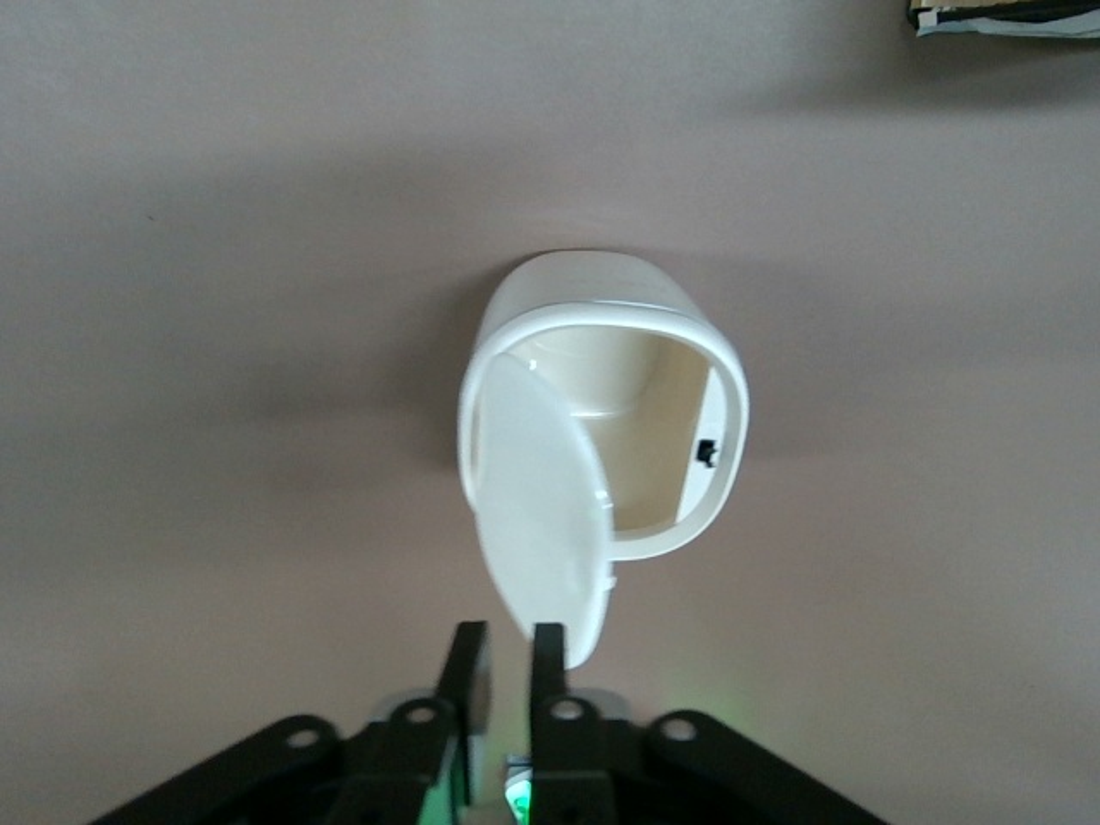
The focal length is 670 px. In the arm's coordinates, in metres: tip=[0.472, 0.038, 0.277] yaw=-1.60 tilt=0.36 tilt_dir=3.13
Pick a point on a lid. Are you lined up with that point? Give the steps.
Lid: at (540, 485)
Where the gripper would land: (532, 385)
Error right in the picture ≈ 0.003 m
Error up in the picture ≈ -0.034 m
Picture right, in the arm's axes = (cos(yaw), sin(yaw)) = (cos(-1.60), sin(-1.60)) = (-0.029, -1.000)
Picture up, in the arm's axes = (-sin(yaw), cos(yaw)) = (1.000, -0.029)
Move = error right × picture right + error up × picture up = 0.003 × (-0.029, -1.000) + (-0.034) × (1.000, -0.029) = (-0.034, -0.002) m
Goal = tip + move = (0.472, 0.038) + (-0.034, -0.002) = (0.438, 0.036) m
Length of the move = √((-0.034)² + (-0.002)²) = 0.034 m
Lined up (within 0.02 m)? 0.034 ≥ 0.02, so no
